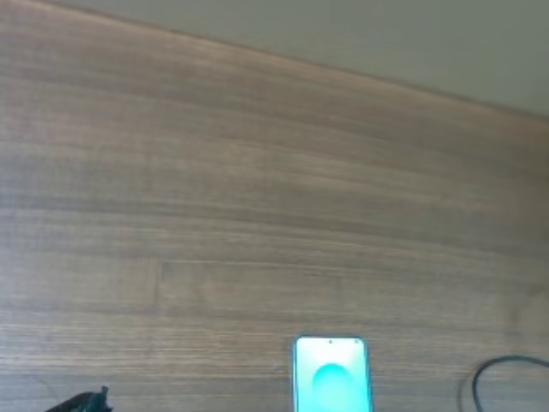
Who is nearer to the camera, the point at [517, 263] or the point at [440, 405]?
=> the point at [440, 405]
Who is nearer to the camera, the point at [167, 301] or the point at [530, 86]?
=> the point at [167, 301]
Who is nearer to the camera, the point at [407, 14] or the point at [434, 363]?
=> the point at [434, 363]
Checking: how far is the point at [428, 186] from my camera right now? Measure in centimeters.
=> 65.0 centimetres
